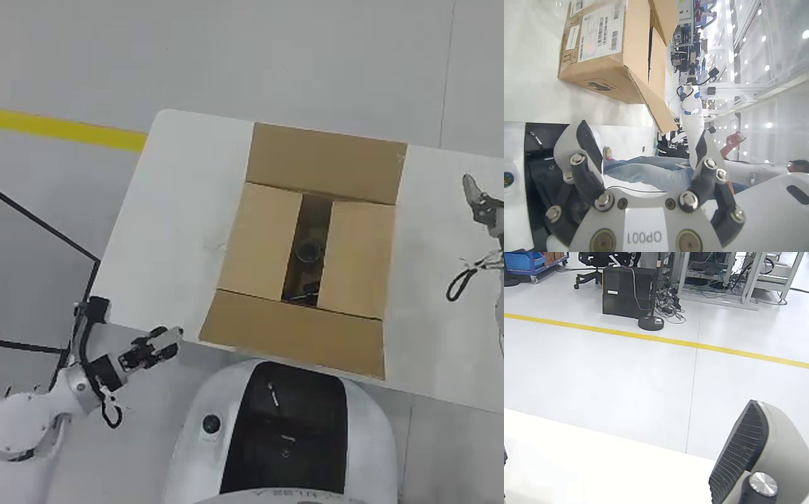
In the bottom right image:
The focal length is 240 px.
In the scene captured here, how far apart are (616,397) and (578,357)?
20.99 inches

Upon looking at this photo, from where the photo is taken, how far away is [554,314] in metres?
2.305

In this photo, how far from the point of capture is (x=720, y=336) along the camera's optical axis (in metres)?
2.267

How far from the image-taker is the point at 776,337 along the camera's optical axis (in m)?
2.366

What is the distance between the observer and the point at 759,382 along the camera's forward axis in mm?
1785

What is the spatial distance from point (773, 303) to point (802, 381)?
154.4 cm

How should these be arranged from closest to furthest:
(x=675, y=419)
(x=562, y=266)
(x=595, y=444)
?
1. (x=595, y=444)
2. (x=675, y=419)
3. (x=562, y=266)

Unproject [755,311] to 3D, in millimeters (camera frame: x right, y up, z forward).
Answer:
(1046, 701, 2826)

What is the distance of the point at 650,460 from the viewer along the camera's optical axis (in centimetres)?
41.8

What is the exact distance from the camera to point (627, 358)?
1.822 m

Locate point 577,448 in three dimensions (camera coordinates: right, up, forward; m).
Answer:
(-0.140, -0.129, 0.411)

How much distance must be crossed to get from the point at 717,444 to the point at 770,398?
584 mm

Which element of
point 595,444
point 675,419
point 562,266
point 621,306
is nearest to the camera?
point 595,444

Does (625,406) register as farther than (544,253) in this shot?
No

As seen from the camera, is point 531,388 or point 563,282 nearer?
point 531,388

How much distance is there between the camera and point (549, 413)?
130.5 cm

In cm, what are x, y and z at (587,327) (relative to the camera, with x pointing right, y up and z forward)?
(-62.9, 43.6, 213.8)

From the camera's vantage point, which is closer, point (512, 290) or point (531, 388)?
point (531, 388)

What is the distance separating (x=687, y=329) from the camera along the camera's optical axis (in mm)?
2304

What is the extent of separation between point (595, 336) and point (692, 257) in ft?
7.141

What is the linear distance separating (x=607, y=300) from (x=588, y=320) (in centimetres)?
33.8

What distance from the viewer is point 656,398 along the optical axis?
4.981 ft

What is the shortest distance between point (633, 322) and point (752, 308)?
140.1cm
